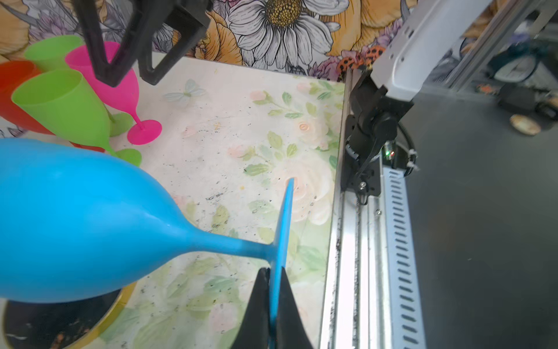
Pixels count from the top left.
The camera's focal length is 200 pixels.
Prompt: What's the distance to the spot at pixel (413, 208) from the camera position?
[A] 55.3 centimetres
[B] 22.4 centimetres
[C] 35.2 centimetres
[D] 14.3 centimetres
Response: [C]

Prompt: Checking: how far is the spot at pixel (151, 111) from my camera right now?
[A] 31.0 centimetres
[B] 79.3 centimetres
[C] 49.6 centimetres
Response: [C]

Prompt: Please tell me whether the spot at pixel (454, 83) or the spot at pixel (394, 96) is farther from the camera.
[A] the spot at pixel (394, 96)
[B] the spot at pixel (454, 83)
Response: [B]

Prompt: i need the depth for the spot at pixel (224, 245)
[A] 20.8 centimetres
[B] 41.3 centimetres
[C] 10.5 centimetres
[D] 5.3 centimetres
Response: [C]

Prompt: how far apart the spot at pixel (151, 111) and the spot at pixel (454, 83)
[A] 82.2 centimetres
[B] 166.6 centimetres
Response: [A]

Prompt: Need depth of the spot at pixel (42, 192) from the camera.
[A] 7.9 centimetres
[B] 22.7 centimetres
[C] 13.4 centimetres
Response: [A]

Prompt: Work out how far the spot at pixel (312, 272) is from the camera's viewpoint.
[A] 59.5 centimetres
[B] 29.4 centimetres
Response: [B]

